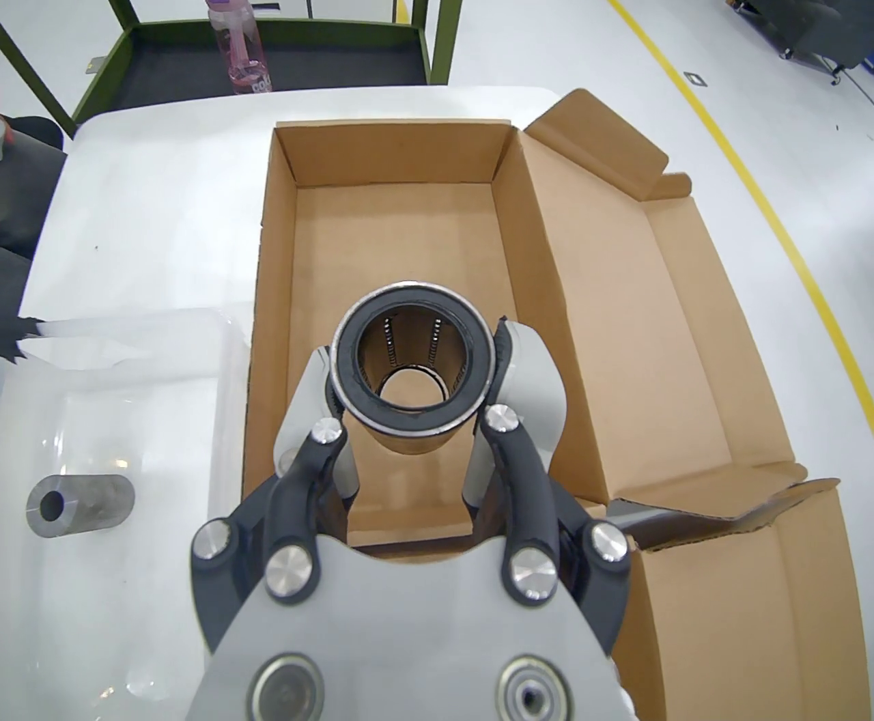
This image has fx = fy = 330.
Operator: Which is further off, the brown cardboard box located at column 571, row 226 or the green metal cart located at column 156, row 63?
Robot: the green metal cart
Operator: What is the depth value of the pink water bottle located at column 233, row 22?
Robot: around 502 millimeters
